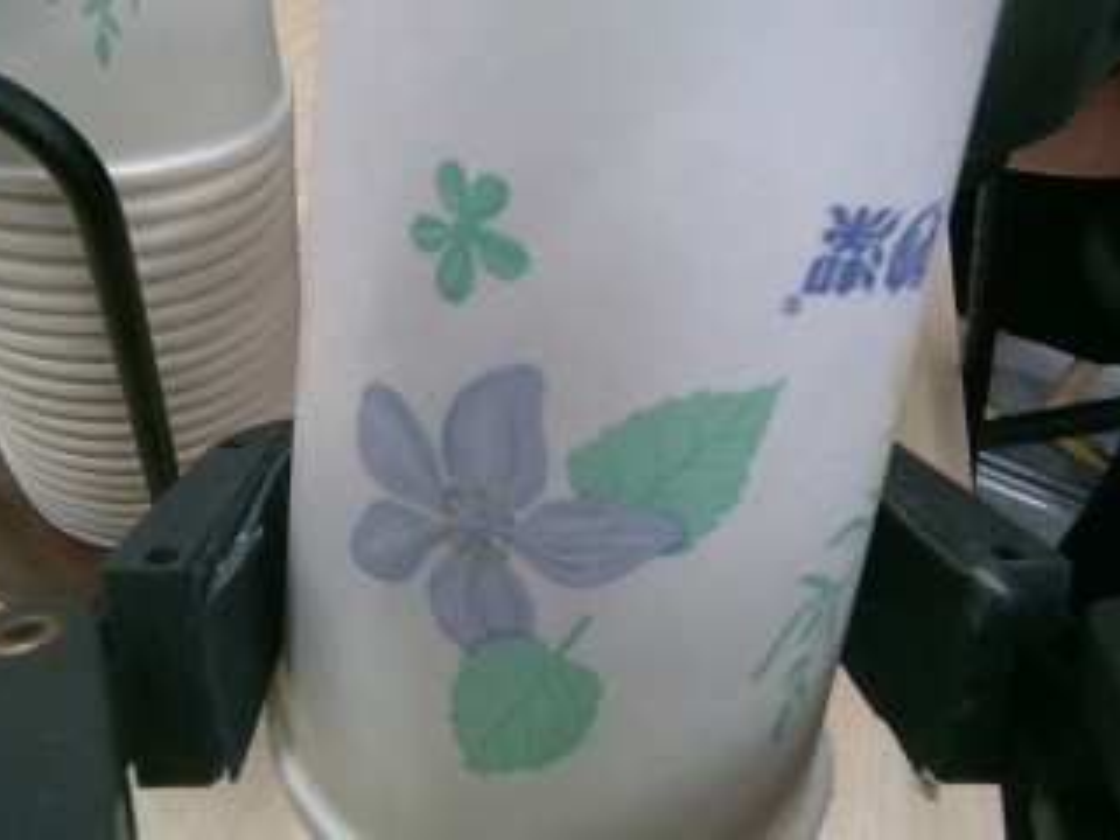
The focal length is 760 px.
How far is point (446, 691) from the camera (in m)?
0.06
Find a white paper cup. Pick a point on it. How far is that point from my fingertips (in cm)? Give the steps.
Where the fingertips would meet: pixel (537, 470), depth ~ 11.4 cm
White paper cup: pixel (607, 351), depth ~ 5.1 cm
Ahead = object depth - fingertip depth = 5.1 - 11.4 = -6.3 cm
Right of the fingertips ~ -0.1 cm
Down from the fingertips ~ -1.2 cm
Straight-line distance = sqrt(ahead**2 + right**2 + down**2) = sqrt((-6.3)**2 + (-0.1)**2 + (-1.2)**2) = 6.4 cm
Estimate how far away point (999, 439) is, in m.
1.22
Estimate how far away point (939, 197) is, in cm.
5.3
